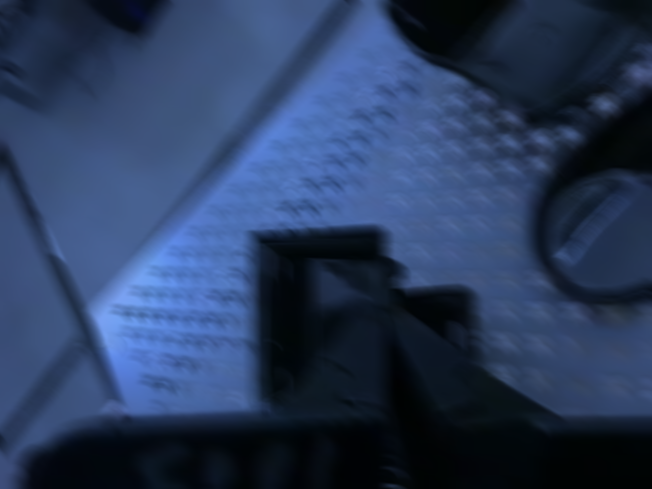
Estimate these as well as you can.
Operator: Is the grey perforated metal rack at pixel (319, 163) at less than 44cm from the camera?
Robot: yes
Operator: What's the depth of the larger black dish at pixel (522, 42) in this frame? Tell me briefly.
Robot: Approximately 19.4cm.
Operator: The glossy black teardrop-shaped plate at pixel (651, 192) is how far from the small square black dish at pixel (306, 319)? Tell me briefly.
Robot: They're about 13.5cm apart.
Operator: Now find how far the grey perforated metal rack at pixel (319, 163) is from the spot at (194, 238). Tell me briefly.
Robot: My estimate is 9.2cm.
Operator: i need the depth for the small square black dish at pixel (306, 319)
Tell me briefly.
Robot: Estimated at 14.4cm.
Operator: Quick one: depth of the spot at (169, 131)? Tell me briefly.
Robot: About 188.2cm from the camera.
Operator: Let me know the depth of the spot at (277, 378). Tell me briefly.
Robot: The spot at (277, 378) sits about 13.9cm away.
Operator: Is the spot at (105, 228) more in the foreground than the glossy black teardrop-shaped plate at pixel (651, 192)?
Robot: no
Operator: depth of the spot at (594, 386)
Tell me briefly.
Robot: Roughly 15.6cm.
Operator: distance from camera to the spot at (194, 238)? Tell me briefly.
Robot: Maybe 27.9cm.
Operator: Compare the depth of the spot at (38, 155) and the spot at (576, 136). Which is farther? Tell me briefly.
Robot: The more distant is the spot at (38, 155).
